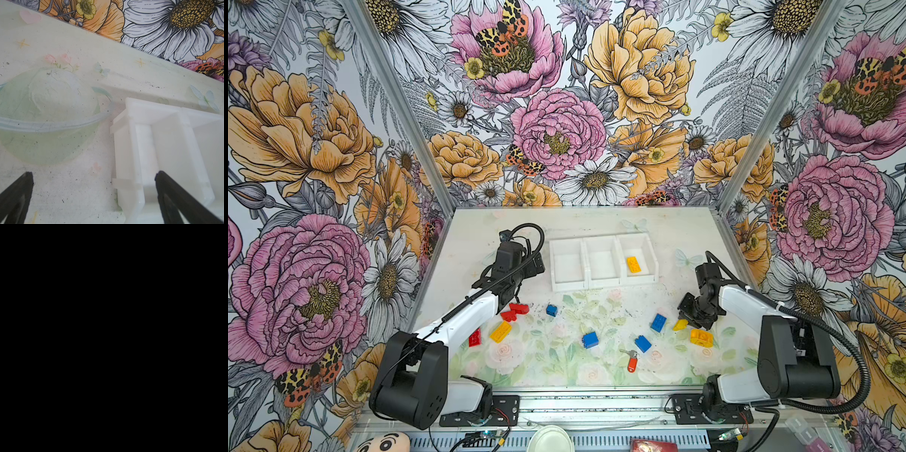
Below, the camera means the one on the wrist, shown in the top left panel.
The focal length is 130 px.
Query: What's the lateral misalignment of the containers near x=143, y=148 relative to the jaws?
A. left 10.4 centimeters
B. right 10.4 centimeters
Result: B
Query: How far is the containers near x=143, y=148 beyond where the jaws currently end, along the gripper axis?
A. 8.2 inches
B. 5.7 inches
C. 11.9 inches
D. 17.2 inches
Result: B
